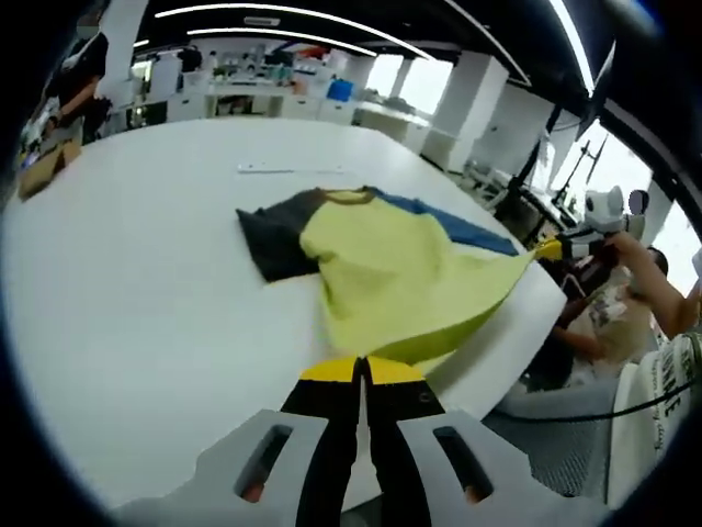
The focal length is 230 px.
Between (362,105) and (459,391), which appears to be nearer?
(459,391)

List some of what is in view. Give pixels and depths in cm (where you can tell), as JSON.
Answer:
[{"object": "thin white strip", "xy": [280, 168], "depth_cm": 48.8}, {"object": "dark grey sleeve", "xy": [269, 236], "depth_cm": 29.6}, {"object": "white table", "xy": [143, 275]}]

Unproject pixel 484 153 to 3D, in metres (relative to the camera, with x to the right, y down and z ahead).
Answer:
(2.616, -2.239, 4.073)

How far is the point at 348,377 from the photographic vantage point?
0.298ft

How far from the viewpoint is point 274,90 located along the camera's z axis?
1.88m

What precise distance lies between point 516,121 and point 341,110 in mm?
3805

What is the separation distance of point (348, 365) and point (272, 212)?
32.1 centimetres

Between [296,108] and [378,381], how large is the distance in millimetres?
2462

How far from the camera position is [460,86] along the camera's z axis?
3.17 m

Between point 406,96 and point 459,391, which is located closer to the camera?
point 459,391

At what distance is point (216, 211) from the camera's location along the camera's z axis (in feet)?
1.06

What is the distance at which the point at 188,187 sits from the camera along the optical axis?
346 millimetres

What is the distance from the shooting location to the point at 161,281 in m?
0.21

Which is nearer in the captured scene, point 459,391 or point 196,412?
point 196,412

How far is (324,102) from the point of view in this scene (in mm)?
1979

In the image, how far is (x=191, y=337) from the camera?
18.0 cm

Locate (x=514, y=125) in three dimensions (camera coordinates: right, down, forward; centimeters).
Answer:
(314.9, -271.8, 340.0)

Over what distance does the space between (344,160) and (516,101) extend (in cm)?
512.4
